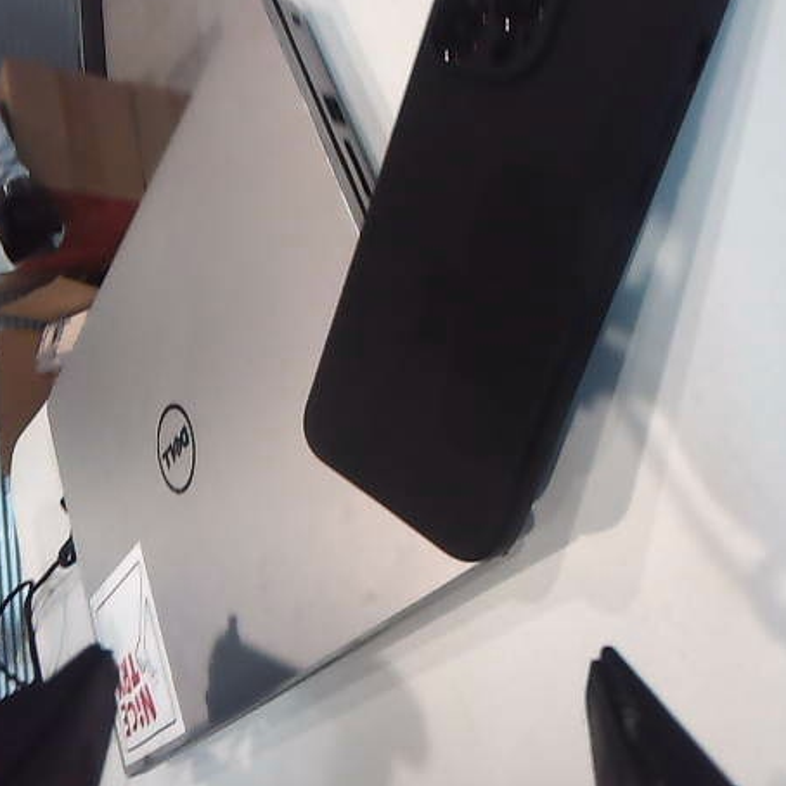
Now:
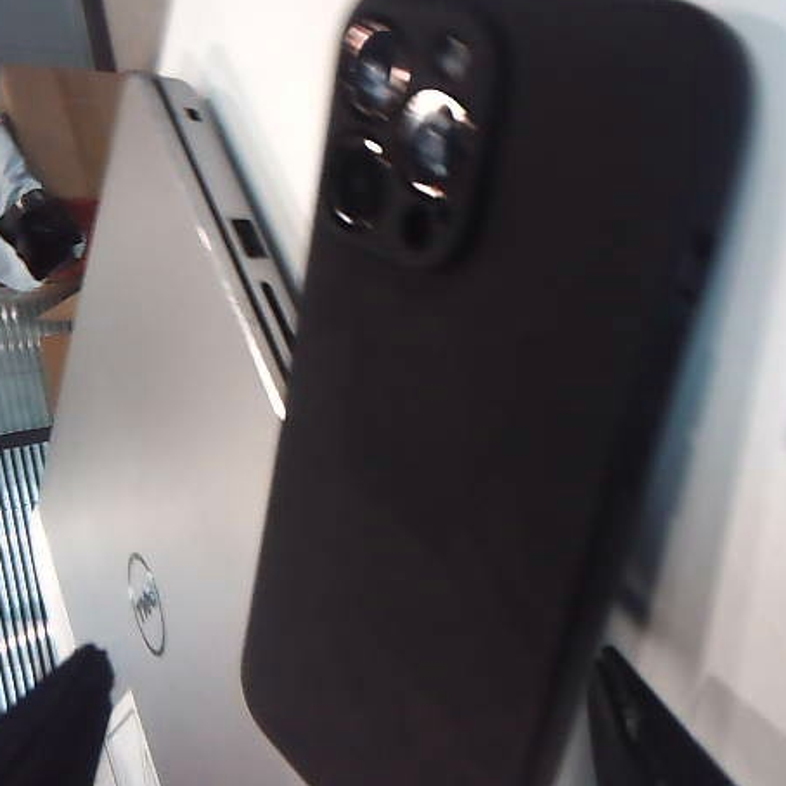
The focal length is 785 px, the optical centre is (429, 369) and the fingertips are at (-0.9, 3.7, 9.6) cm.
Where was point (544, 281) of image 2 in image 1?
[595, 74]
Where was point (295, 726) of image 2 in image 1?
[352, 444]
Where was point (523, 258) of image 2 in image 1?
[582, 60]
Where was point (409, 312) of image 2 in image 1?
[489, 113]
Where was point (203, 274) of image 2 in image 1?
[298, 134]
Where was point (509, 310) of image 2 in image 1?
[568, 98]
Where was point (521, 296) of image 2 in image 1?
[578, 87]
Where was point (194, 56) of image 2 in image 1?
out of view
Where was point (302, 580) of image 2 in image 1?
[372, 331]
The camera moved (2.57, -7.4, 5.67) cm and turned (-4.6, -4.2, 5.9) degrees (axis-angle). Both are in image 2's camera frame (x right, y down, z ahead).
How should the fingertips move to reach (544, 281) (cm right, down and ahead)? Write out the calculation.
In image 1: (595, 74)
Lens distortion: small
Corrected for the turn = (595, 74) rotated by (4.6, 4.2, -5.9) degrees = (627, -26)
Shift in y = -26 - 281 = -307 px
Pixels from centre = -26 - 369 = -395 px
Depth = (focal length * move down - pixels from centre * move ahead) / shift = (785 * (-7.4) - (-395) * 5.67) / (-307) = (-5809 - (-2239.65)) / (-307) = -3569.35 / (-307) = 11.6 cm
Right of the camera = (x - centre x) * depth / focal length = (544 - 429) * 11.6 / 785 = 1.7 cm
Down from the camera = (y - centre y) * depth / focal length = (281 - 369) * 11.6 / 785 = -1.3 cm
From the fingertips = (right, down, depth) - fingertips = (1.7, -1.3, 11.6) - (-0.9, 3.7, 9.6) = (2.6, -5.0, 2.0) cm
Is that point where the fingertips would close? no
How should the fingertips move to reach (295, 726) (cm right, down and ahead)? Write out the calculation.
In image 1: (352, 444)
Lens distortion: small
Corrected for the turn = (352, 444) rotated by (4.6, 4.2, -5.9) degrees = (415, 385)
Shift in y = 385 - 726 = -341 px
Pixels from centre = 385 - 369 = 16 px
Depth = (focal length * move down - pixels from centre * move ahead) / shift = (785 * (-7.4) - 16 * 5.67) / (-341) = (-5809 - 90.72) / (-341) = -5899.72 / (-341) = 17.3 cm
Right of the camera = (x - centre x) * depth / focal length = (295 - 429) * 17.3 / 785 = -3.0 cm
Down from the camera = (y - centre y) * depth / focal length = (726 - 369) * 17.3 / 785 = 7.9 cm
From the fingertips = (right, down, depth) - fingertips = (-3.0, 7.9, 17.3) - (-0.9, 3.7, 9.6) = (-2.1, 4.2, 7.7) cm
Is that point where the fingertips would close? no
